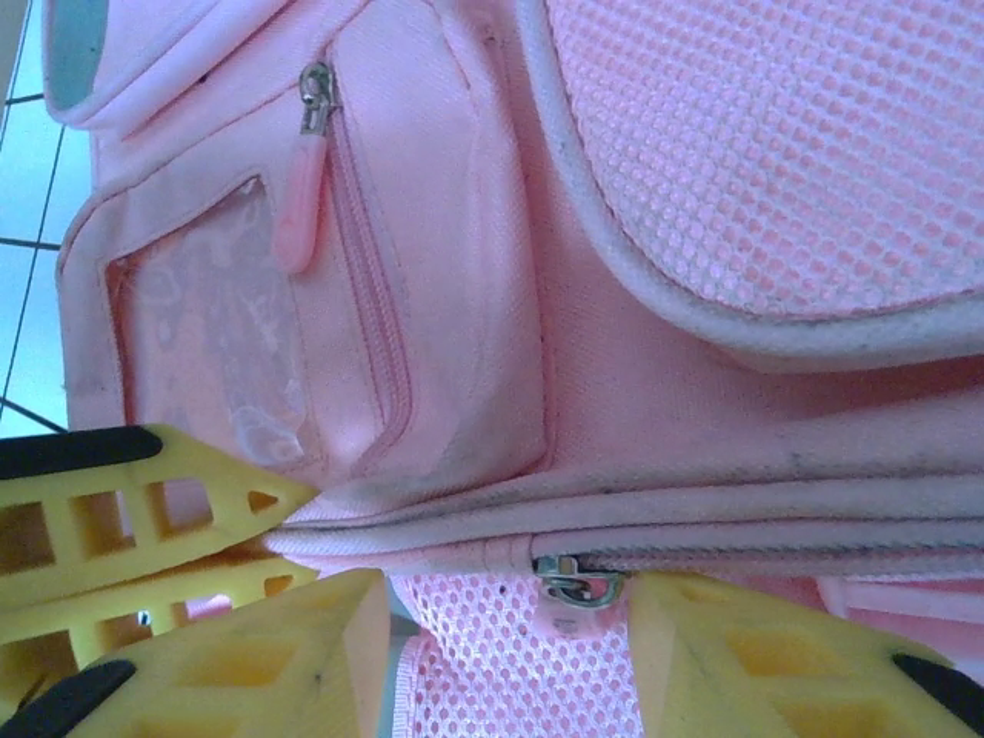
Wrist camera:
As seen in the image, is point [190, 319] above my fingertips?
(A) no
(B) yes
B
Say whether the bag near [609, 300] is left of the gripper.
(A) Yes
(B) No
B
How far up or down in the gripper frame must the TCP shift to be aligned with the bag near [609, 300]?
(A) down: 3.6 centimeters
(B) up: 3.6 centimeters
B
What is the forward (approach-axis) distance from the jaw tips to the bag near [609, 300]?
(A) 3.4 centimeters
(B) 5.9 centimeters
A
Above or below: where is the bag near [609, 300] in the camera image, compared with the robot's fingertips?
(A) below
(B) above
B
